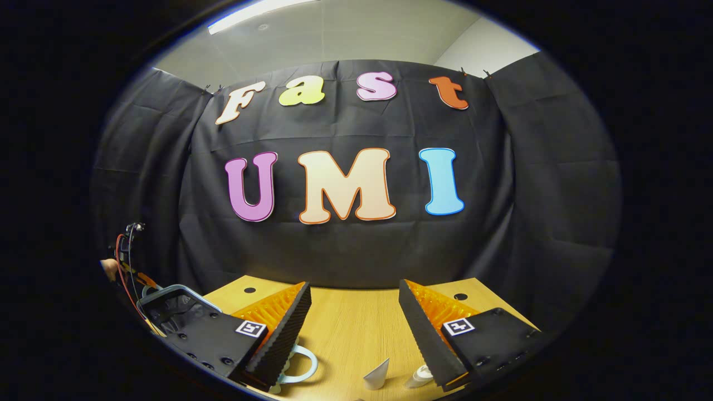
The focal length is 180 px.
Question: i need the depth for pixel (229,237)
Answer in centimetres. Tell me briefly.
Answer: The camera is separated from pixel (229,237) by 66.0 centimetres.

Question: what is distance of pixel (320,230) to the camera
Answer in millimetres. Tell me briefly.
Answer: The distance between the lens and pixel (320,230) is 658 millimetres.

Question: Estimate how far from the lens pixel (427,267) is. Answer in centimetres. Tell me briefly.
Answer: The range from the camera to pixel (427,267) is 65.1 centimetres.

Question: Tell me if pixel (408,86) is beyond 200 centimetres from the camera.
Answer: no

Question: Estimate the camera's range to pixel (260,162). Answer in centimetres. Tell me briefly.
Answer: The estimated depth of pixel (260,162) from the camera is 65.2 centimetres.

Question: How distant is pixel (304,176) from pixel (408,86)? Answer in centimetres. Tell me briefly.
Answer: Measured in 3D, the distance from pixel (408,86) to pixel (304,176) is 71.4 centimetres.

